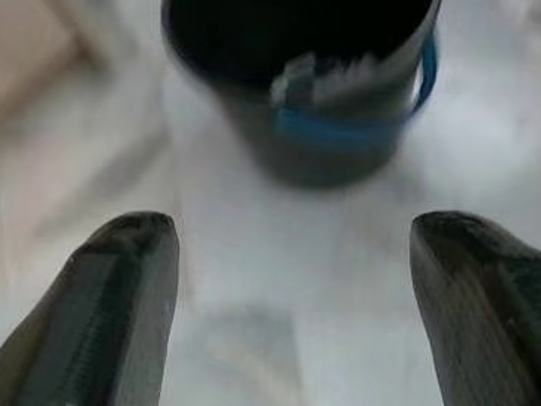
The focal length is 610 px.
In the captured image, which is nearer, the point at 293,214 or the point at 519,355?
the point at 519,355

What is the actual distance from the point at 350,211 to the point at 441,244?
74.7cm

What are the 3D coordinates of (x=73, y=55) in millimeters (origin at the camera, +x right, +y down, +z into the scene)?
(-302, -226, 911)

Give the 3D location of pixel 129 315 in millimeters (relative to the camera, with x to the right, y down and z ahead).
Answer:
(-16, 12, 67)

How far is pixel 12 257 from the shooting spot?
0.87 m

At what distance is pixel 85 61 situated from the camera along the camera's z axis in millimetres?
963

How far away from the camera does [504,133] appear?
84.3cm

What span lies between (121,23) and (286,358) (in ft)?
2.06

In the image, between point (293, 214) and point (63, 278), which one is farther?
point (293, 214)

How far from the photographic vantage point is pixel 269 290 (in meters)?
0.79

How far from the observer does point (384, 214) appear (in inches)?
32.42

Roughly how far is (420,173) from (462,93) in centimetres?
13.8

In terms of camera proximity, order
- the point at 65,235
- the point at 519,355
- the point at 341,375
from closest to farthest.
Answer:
the point at 519,355
the point at 341,375
the point at 65,235

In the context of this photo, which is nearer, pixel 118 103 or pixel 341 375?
pixel 341 375

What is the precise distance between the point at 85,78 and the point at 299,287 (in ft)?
1.64

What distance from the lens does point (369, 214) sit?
826 mm

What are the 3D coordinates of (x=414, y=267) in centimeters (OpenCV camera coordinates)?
(2.4, 1.1, 10.3)

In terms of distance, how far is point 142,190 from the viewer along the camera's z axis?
876mm

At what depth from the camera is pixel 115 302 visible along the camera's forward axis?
67mm

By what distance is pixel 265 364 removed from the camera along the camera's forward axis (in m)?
0.75

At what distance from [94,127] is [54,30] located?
0.16 meters

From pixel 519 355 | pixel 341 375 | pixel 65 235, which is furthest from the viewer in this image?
pixel 65 235

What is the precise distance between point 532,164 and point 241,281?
0.42 m
